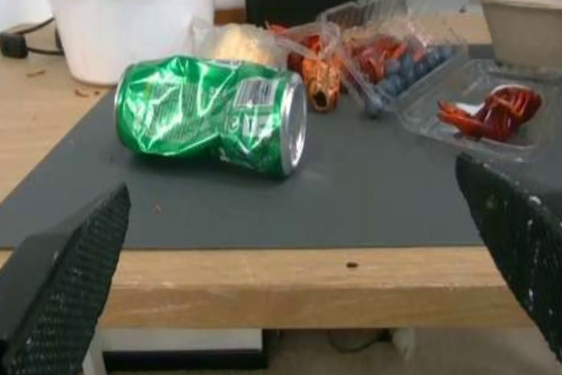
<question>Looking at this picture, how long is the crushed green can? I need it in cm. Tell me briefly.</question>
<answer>Roughly 14.5 centimetres at its longest.</answer>
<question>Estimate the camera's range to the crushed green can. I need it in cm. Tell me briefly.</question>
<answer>Its depth is about 29.0 centimetres.</answer>
